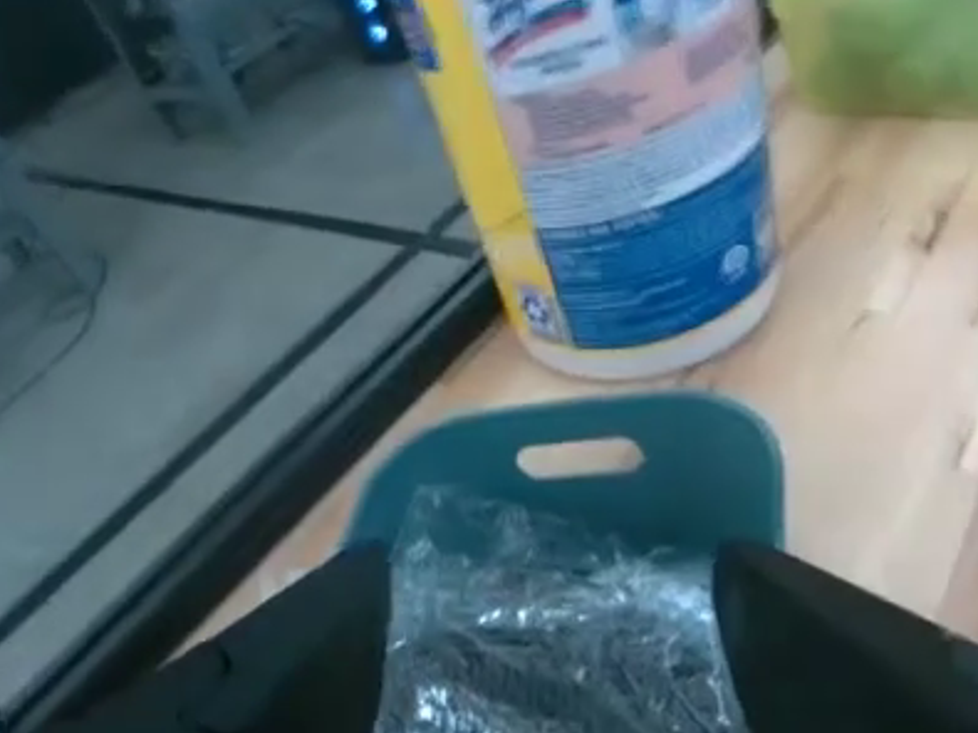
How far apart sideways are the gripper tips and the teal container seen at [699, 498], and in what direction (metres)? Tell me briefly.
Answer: From here, 0.04 m right.
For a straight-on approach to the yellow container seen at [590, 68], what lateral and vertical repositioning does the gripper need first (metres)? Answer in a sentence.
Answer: Shift 0.02 m right and 0.07 m up.
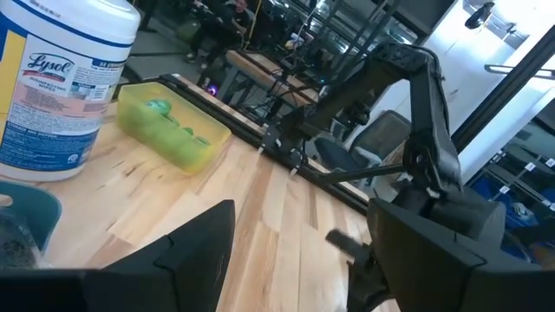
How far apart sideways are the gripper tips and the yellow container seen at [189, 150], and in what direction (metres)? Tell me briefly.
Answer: From here, 0.17 m left.
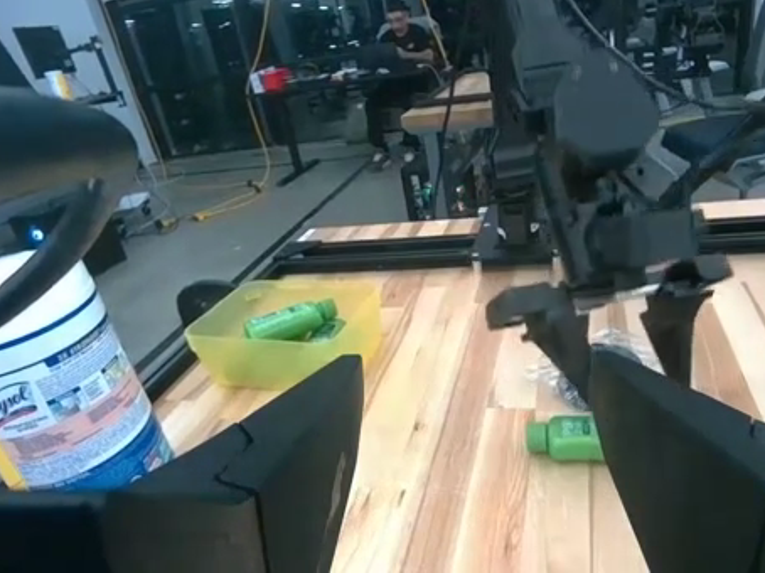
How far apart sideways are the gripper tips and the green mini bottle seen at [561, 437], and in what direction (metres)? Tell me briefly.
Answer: From here, 0.09 m right.
